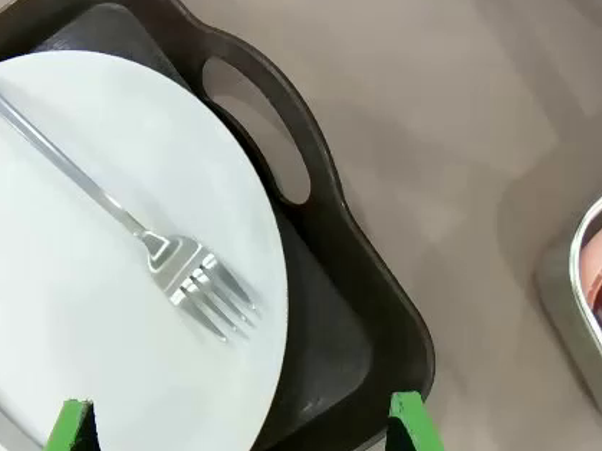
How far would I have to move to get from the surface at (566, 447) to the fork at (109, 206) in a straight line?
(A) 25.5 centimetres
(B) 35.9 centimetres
(A)
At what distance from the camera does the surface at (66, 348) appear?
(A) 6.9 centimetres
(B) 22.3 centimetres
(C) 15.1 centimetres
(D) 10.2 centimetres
(B)
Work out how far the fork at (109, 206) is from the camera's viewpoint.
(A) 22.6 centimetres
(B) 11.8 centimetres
(A)
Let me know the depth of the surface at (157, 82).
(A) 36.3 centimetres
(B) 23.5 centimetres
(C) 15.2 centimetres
(B)
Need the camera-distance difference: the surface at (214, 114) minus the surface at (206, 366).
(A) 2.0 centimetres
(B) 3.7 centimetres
(B)
